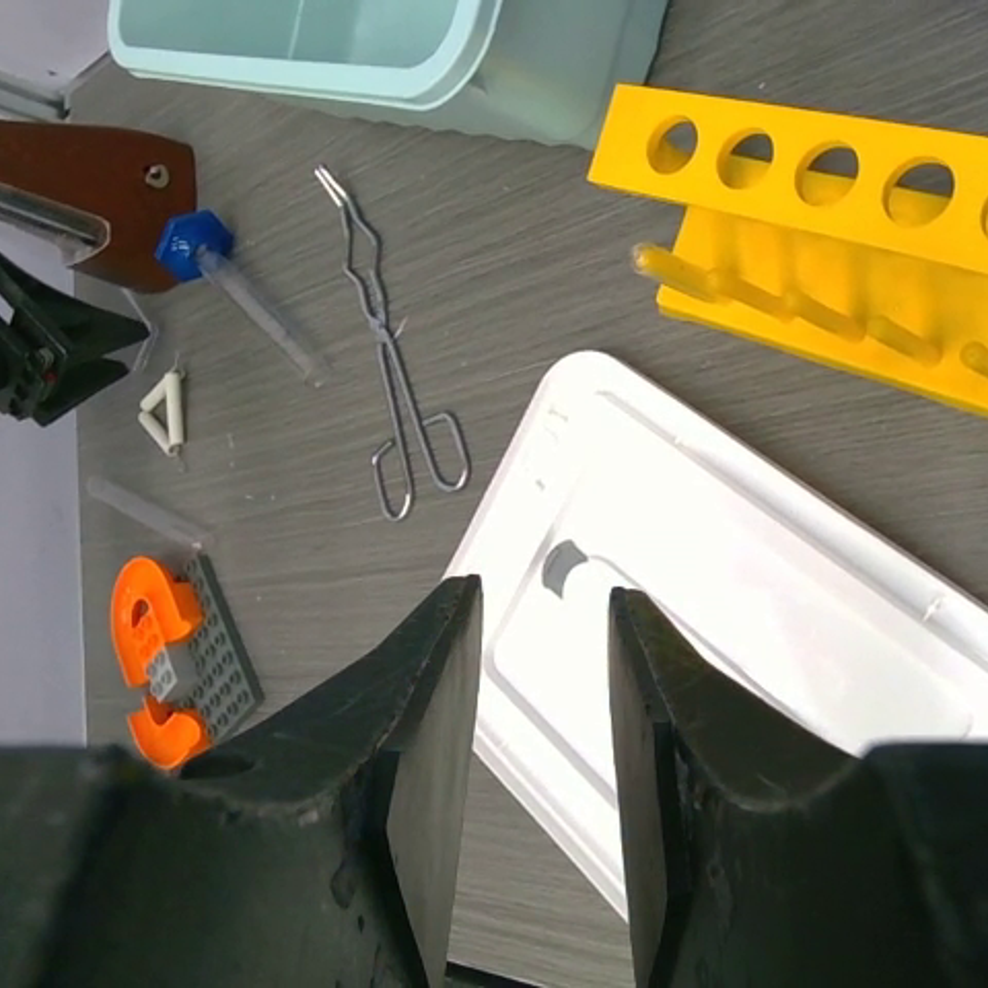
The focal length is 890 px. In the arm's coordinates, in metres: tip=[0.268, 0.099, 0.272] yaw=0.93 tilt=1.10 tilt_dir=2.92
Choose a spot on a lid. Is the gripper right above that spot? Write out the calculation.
Lid: at (632, 503)
Going straight down, the gripper lands at: (945, 578)
Offset right in the image ≈ -0.147 m
Offset up in the image ≈ 0.035 m
Image right, in the arm's axes = (cos(yaw), sin(yaw)) = (cos(0.93), sin(0.93)) = (0.598, 0.802)
Image up, in the arm's axes = (-sin(yaw), cos(yaw)) = (-0.802, 0.598)
Move = offset right · image right + offset up · image up = -0.147 · (0.598, 0.802) + 0.035 · (-0.802, 0.598) = (-0.116, -0.097) m
Goal = tip + move = (0.268, 0.099) + (-0.116, -0.097) = (0.152, 0.002) m
Distance to move = √((-0.116)² + (-0.097)²) = 0.151 m
Lined up (within 0.02 m)? 0.151 ≥ 0.02, so no
